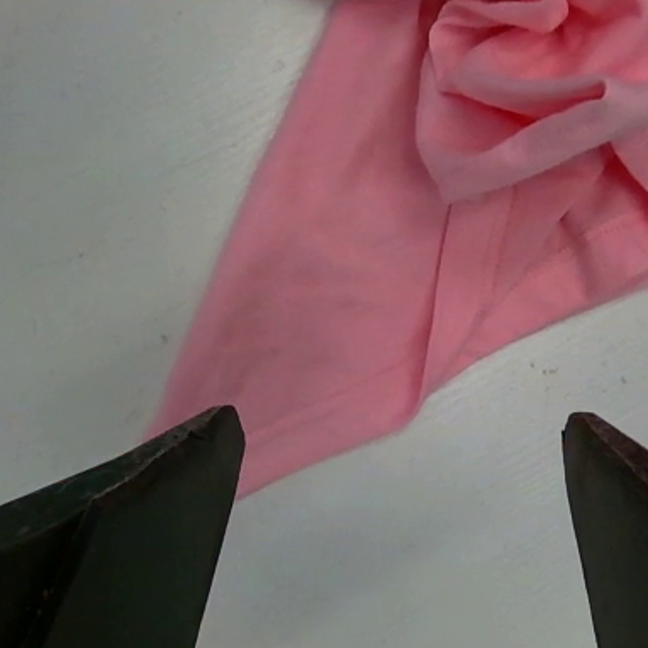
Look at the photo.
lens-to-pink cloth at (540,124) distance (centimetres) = 18
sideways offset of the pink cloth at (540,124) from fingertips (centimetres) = right 4
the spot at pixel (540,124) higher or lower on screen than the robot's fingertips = higher
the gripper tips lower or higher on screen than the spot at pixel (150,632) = higher
